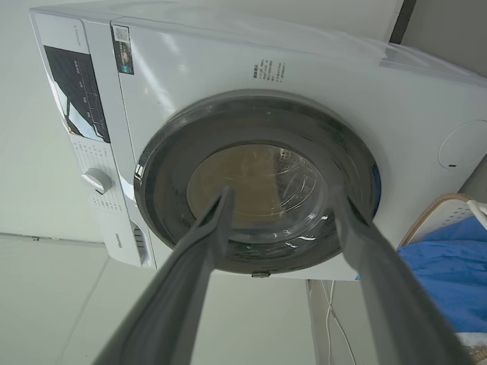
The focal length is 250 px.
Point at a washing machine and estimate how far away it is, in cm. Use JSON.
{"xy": [213, 99], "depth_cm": 37.7}
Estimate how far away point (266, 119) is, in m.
0.385
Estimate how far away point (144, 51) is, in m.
0.358
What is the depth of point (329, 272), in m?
0.735
